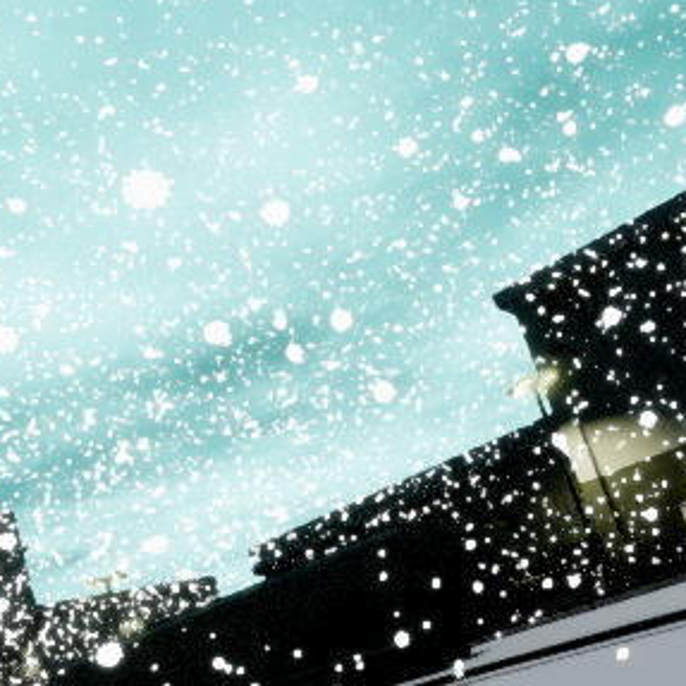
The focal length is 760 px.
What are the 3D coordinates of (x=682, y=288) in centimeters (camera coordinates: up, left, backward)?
(247, -1613, -3472)

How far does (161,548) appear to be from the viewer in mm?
5674

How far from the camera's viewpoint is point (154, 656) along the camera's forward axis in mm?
23877

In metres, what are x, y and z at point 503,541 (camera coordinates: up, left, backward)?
(-8.63, -6.97, -31.50)

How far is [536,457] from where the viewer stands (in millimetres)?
46771

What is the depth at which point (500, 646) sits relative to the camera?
19083mm

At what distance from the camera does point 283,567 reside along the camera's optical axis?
195 ft

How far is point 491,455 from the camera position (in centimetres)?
4985

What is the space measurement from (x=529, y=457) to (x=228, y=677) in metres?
29.4

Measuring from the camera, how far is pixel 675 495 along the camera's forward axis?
33.5m

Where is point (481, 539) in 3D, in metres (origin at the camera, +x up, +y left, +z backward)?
(-8.26, -5.86, -30.62)

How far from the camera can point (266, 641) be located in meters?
21.1

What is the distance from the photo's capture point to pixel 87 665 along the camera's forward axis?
25.8 m

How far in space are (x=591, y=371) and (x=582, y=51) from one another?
32248 mm
